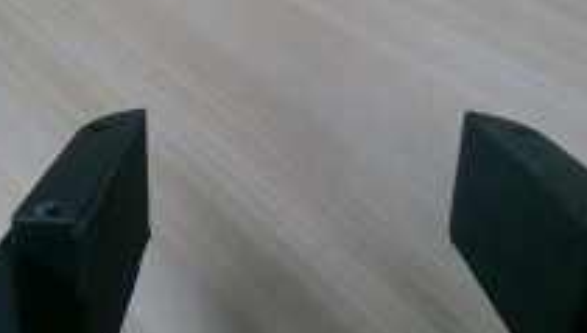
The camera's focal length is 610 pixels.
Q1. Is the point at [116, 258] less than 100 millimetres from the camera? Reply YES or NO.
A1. YES

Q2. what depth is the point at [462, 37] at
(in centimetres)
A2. 14.7 centimetres, roughly.

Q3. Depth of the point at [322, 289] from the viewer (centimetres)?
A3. It's roughly 12.3 centimetres from the lens.

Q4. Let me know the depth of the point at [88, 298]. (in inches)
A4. Maybe 2.8 inches.

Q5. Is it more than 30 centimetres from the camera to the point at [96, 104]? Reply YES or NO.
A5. NO

